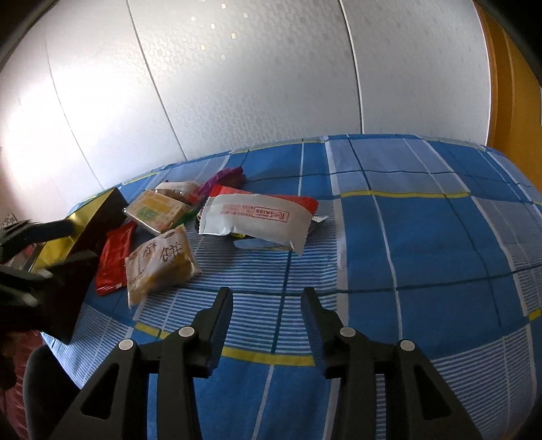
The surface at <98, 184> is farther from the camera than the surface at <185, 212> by 29cm.
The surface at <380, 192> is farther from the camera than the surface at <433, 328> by 10cm.
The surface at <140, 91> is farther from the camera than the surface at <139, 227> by 5cm.
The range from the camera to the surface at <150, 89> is 31cm.
